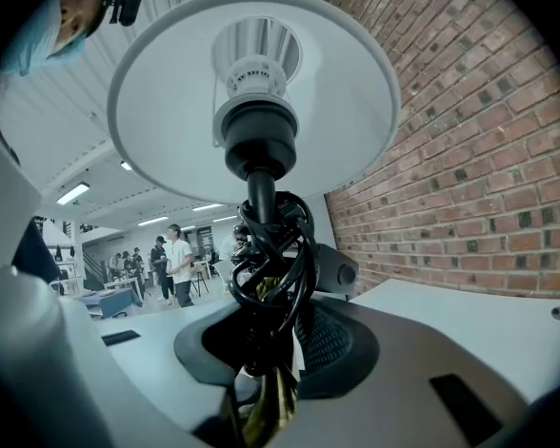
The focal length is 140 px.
Q1. please estimate depth for pixel column 183, row 205
Give it in inches. Roughly is fine.
A1. Around 163in

Q2. Estimate the extra distance from the camera to pixel column 204, row 296 compared with pixel column 388, row 213. Give it in inches. Roughly is fine.
A2. Around 101in

Q3. Estimate how far from the lens pixel column 370, row 185 is. Give it in inches. Roughly is fine.
A3. Around 27in

Q4. Find which of pixel column 386, row 285 and pixel column 161, row 210 lies farther from the camera.
A4. Pixel column 161, row 210

Q5. For this image, determine the depth of pixel column 386, row 291. Give it in inches. Roughly is fine.
A5. Around 21in

Q6. Q: distance between pixel column 388, row 213 and pixel column 386, row 285? Give it in inches. Roughly is fine.
A6. Around 14in

